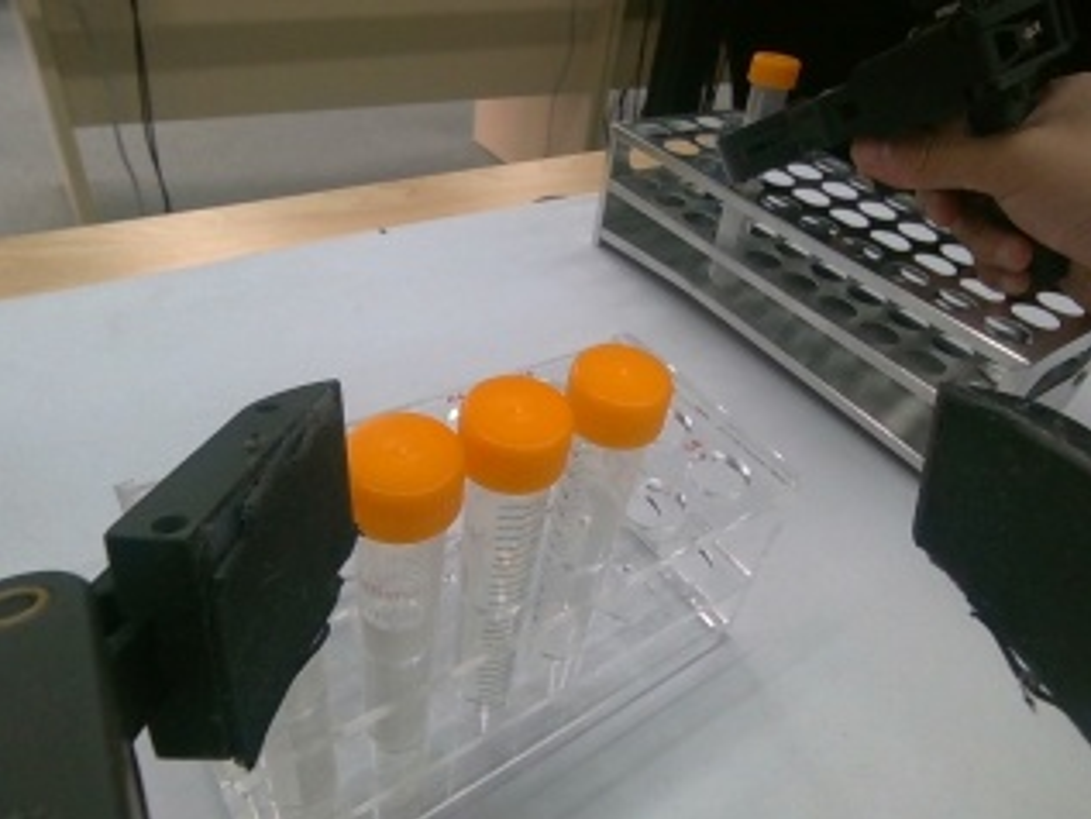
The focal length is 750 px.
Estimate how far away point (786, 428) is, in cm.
34.0
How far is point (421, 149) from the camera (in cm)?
230.9
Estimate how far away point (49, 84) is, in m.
1.253
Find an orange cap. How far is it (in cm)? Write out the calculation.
Position in the image: (407, 469)
Edges: (406, 414), (406, 541)
Size in pixels = 541 − 414 = 127 px
Actual size ≈ 2.2 cm
Distance = focal length × actual size ÷ size in pixels = 750 × 2.2 ÷ 127 = 13.0 cm
